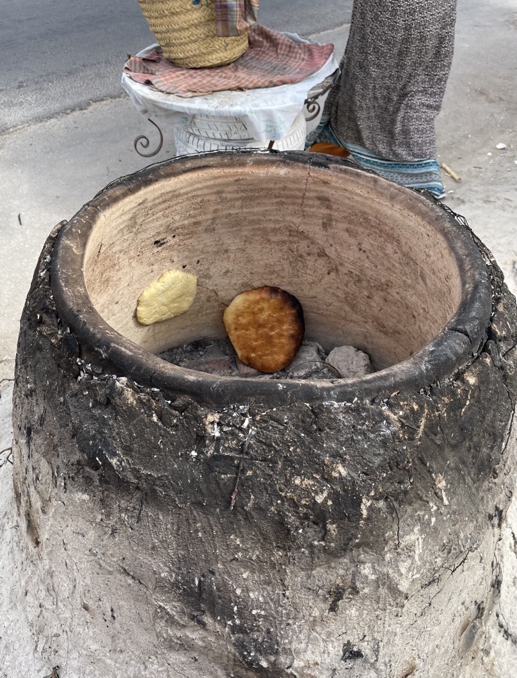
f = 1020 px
For the golden brown flatbread located at (x=265, y=327), the width is 0.15 m.
The actual distance between the golden brown flatbread located at (x=265, y=327) and the plaid cloth located at (x=235, y=75) is close to 0.75 m.
Of the golden brown flatbread located at (x=265, y=327) and the plaid cloth located at (x=235, y=75), the lower depth value goes to the golden brown flatbread.
